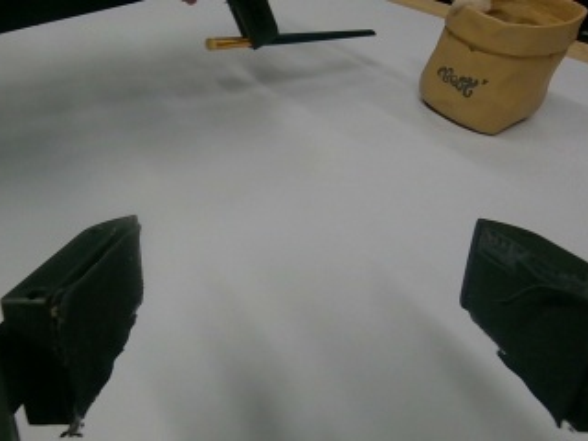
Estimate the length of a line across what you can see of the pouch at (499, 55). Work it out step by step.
Real size ≈ 7.7 cm
Endpoints: (442, 31), (551, 77)
Size in pixels = √((551 − 442)² + (77 − 31)²) = 118 px
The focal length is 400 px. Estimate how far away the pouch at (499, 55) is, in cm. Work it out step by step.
Distance from the camera = focal length × real size ÷ size in pixels = 400 × 7.7 ÷ 118 = 26.1 cm
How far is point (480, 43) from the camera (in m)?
0.254
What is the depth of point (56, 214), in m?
0.254
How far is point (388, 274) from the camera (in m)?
0.206
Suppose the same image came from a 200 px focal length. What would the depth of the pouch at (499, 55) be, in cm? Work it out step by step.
Distance from the camera = focal length × real size ÷ size in pixels = 200 × 7.7 ÷ 118 = 13.1 cm
